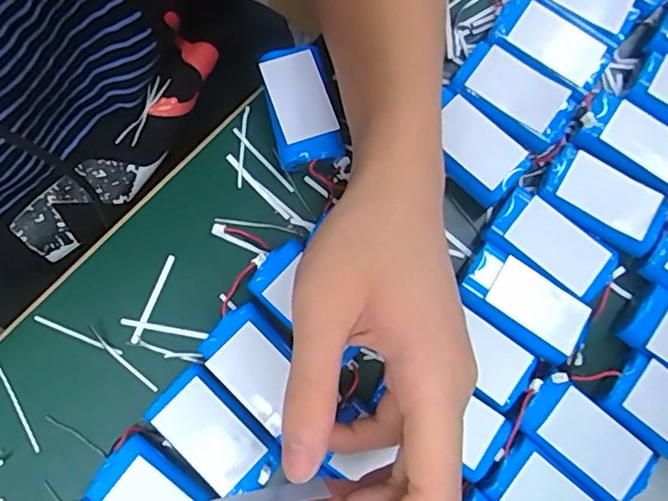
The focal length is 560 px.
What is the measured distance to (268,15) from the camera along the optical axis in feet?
1.66

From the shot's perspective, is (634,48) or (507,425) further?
(634,48)

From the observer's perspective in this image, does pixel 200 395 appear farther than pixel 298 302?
Yes

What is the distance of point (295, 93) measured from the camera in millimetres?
307

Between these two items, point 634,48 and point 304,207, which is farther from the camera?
point 634,48

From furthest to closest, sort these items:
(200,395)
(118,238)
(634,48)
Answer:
(634,48)
(118,238)
(200,395)

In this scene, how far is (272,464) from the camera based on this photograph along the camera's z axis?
27.1 cm

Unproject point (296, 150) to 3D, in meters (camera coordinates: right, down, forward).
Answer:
(-0.020, -0.054, 0.302)

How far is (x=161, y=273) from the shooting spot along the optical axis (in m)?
0.30

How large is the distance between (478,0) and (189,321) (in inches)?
10.26

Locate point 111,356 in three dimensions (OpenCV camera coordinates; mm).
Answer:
(-118, 56, 291)

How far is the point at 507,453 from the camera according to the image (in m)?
0.28

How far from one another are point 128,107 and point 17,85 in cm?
9.5

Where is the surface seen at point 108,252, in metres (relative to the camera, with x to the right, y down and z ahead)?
(-0.124, 0.001, 0.302)

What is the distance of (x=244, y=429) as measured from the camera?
0.27 metres

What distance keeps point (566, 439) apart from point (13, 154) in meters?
0.35

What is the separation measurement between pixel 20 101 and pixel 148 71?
0.297 feet

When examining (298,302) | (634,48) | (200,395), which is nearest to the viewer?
(298,302)

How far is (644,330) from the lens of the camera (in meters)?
0.30

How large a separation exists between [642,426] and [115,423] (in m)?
0.27

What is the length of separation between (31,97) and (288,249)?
6.95 inches

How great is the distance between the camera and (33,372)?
286 millimetres

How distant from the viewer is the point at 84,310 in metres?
0.29
